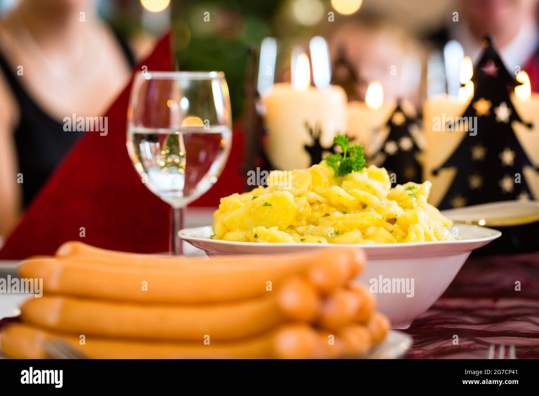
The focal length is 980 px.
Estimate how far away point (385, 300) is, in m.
0.616
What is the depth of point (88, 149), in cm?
87.4
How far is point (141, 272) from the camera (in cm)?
51.2
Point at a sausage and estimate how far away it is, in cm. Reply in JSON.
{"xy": [178, 277], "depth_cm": 50.5}
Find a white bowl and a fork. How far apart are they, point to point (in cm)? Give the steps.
White bowl: at (382, 265), depth ~ 60.3 cm
Fork: at (62, 350), depth ~ 50.8 cm
Difference in the image plane ~ 18.1 cm
Depth difference = 60.3 - 50.8 = 9.5 cm
Total distance = sqrt(difference in the image plane**2 + depth difference**2) = sqrt(18.1**2 + 9.5**2) = 20.4 cm
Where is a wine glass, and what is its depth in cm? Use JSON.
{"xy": [179, 136], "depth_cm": 75.7}
